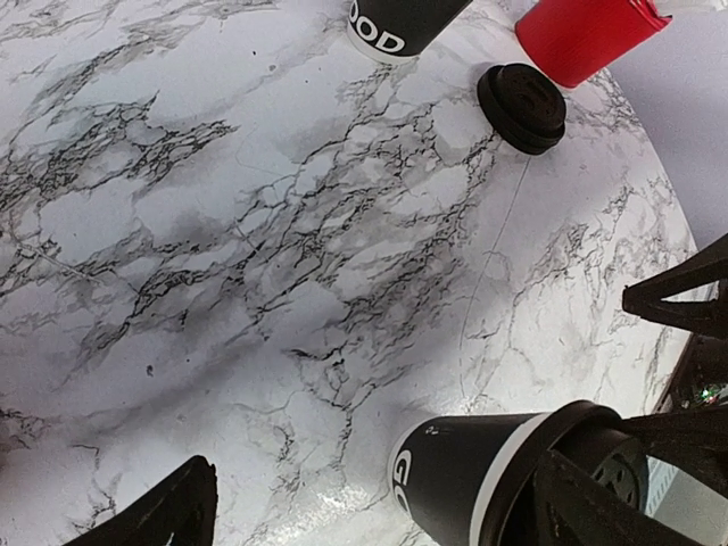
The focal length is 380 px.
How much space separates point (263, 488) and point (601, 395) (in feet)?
0.92

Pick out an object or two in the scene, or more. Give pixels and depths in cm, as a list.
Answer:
- loose lid (522, 108): 27.5 cm

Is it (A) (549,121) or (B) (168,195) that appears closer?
(B) (168,195)

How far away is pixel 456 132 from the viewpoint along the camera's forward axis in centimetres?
27.4

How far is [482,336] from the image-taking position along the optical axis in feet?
0.80

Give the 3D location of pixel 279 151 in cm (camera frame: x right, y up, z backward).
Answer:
(-5.4, 7.6, -21.4)

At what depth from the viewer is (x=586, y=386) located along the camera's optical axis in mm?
277

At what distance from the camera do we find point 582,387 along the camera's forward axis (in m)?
0.28

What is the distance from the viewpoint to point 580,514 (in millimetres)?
66

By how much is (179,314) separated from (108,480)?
9.5 cm

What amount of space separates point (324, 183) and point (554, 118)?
212 millimetres

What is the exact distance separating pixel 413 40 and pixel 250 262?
0.620 ft

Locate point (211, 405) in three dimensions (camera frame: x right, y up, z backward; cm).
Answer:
(-7.9, -6.2, -17.3)

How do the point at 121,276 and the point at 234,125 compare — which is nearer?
the point at 121,276

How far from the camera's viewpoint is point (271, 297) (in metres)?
0.20

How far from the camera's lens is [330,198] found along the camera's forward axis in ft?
0.73

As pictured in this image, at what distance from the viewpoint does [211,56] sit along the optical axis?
0.685 feet

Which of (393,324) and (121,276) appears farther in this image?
(393,324)
